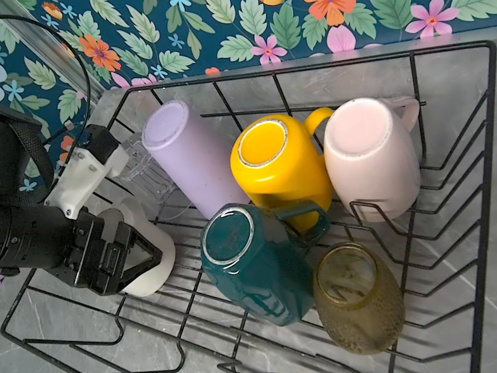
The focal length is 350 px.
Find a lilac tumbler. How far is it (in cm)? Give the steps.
Pixel: (191, 152)
Endpoints: (173, 180), (223, 139)
Apparent size = √((223 − 173)² + (180 − 139)²) = 65 px
Actual size ≈ 6.8 cm
Depth = focal length × actual size / apparent size = 350 × 6.8 / 65 = 36.6 cm
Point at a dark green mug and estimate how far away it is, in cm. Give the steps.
Pixel: (257, 268)
Endpoints: (248, 311), (270, 210)
Apparent size = √((270 − 248)² + (311 − 210)²) = 103 px
Actual size ≈ 8.2 cm
Depth = focal length × actual size / apparent size = 350 × 8.2 / 103 = 27.9 cm
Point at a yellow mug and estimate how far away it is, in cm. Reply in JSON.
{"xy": [278, 165], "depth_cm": 31.0}
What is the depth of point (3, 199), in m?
0.293
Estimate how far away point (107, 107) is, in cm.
76.5
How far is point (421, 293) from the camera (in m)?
0.313
